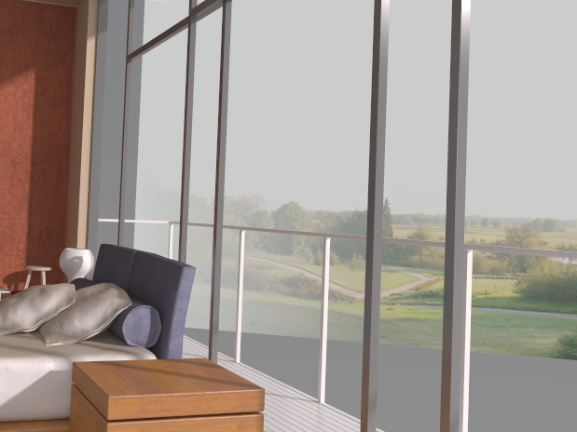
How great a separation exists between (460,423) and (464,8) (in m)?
1.95

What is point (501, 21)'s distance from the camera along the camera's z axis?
22957 millimetres

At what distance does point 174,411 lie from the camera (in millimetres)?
2804

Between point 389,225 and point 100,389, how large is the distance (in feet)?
69.4

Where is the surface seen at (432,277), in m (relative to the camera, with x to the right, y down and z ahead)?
(4.00, 1.71, 23.36)

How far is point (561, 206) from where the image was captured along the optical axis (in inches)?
889

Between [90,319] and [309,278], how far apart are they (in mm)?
20570

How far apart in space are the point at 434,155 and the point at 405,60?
2.81 metres

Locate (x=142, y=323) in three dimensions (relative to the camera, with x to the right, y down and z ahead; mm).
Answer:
(-653, 480, 3678)

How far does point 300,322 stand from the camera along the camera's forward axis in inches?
956

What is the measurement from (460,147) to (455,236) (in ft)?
0.93

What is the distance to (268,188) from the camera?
80.5 feet

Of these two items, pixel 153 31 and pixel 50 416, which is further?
pixel 153 31

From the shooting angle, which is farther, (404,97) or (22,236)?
(404,97)

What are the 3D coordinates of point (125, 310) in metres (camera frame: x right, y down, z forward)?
(-0.74, 0.43, 3.73)

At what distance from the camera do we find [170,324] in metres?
3.64

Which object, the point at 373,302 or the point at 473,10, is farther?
the point at 473,10

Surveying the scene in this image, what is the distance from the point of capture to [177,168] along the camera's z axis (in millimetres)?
25258

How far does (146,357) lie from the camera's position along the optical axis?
11.6 ft

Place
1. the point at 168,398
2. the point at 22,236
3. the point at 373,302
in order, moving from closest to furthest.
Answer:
the point at 168,398
the point at 373,302
the point at 22,236

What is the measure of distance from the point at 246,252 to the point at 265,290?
126cm

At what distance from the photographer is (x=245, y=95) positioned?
24748mm

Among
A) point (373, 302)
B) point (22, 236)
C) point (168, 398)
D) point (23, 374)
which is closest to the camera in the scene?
point (168, 398)
